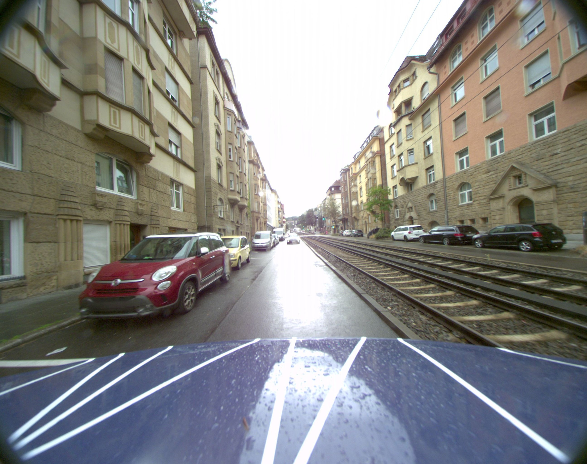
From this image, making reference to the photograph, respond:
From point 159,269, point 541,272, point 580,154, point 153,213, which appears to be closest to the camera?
point 159,269

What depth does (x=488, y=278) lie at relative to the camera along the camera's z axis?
6.75 meters

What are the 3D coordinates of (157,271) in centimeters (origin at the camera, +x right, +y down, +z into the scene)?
(-259, 71, 391)

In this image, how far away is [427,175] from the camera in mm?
24656

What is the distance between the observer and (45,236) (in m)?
5.62

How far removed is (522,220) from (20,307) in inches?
1009

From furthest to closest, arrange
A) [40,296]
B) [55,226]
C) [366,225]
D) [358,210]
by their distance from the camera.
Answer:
[358,210]
[366,225]
[55,226]
[40,296]

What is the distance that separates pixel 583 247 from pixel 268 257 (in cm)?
1559

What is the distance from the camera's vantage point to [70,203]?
6199mm

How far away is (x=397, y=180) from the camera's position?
31.7m

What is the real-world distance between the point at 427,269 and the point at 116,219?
484 inches

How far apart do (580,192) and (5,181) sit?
23850mm

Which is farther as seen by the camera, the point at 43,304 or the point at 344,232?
the point at 344,232

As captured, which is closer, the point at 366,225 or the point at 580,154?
the point at 580,154

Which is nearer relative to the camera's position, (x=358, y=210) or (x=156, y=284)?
(x=156, y=284)

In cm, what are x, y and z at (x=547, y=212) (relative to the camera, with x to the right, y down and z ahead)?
(1584, -137, 1290)

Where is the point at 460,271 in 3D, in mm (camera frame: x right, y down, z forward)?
(6359, 1429, 7909)

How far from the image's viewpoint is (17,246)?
5.20 meters

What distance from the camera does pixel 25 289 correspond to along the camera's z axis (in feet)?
17.1

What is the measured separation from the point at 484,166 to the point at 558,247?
34.1 ft

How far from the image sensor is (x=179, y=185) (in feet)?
41.9

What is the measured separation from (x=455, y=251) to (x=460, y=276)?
7.64 metres

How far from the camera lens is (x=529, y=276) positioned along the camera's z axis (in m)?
6.01
